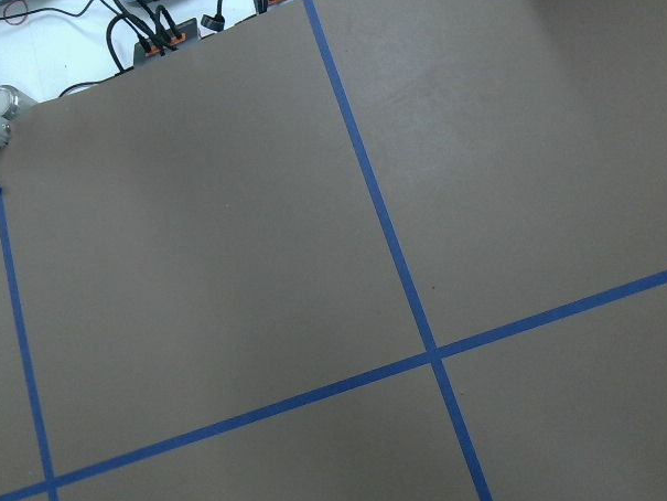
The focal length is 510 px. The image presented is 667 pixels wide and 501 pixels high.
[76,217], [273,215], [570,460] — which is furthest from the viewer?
[76,217]

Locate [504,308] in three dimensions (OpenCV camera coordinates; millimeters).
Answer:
(152, 51, 454)

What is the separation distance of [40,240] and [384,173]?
1.239 feet

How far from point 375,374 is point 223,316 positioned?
0.16 m

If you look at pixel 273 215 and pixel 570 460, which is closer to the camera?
pixel 570 460

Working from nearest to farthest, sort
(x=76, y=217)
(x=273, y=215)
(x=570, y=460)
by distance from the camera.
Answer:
(x=570, y=460)
(x=273, y=215)
(x=76, y=217)

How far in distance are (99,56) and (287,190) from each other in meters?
0.41

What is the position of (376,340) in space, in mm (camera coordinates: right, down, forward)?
(39, 83, 468)

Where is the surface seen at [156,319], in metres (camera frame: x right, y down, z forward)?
(-0.178, 0.069, 0.510)

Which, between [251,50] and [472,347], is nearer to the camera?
[472,347]

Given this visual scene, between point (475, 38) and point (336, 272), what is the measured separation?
271 millimetres

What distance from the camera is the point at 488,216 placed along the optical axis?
1.549ft

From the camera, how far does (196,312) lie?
0.50 metres

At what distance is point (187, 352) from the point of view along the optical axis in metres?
0.50

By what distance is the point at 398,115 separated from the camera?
508mm

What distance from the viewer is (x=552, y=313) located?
44.6cm

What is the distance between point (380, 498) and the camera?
441mm

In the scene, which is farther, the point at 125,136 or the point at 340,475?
the point at 125,136

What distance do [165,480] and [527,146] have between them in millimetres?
462

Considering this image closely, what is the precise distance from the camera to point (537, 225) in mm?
463

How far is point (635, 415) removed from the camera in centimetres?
41.9

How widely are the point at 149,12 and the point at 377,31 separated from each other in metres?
0.32

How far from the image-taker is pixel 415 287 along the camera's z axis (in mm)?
471
